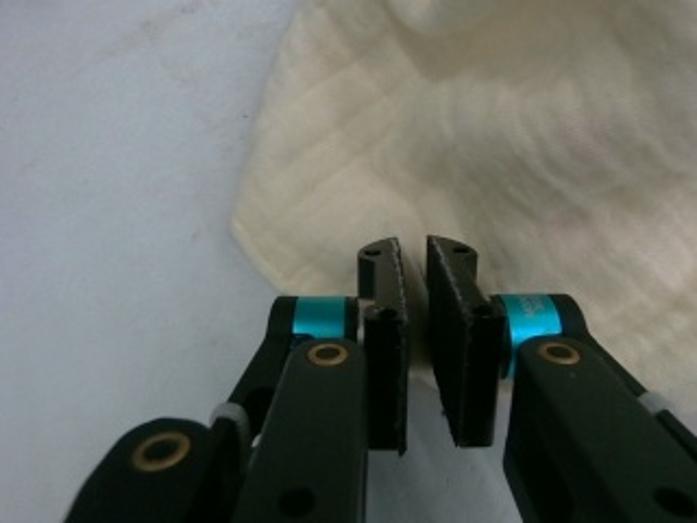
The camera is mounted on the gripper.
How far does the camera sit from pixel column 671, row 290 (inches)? 3.6 in, roughly.
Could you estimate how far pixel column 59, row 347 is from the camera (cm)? Roughly 11.9 cm from the viewpoint.
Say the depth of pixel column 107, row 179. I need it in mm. Roughly 144 mm.
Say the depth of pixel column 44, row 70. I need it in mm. Around 170 mm.
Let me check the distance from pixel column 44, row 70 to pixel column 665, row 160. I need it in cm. Best guess: 19.7 cm.
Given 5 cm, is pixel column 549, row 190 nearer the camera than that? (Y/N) N.
